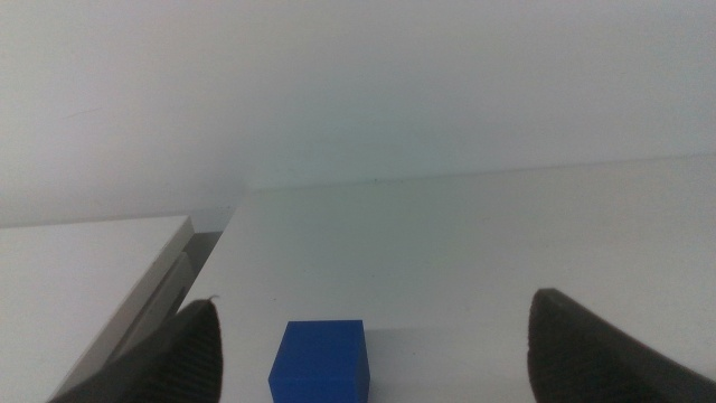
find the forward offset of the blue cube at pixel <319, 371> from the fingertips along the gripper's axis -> 14.0 cm
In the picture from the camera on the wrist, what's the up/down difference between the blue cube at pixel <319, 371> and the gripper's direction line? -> 12.5 cm down
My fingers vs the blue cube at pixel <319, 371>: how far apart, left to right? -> 2.6 cm left
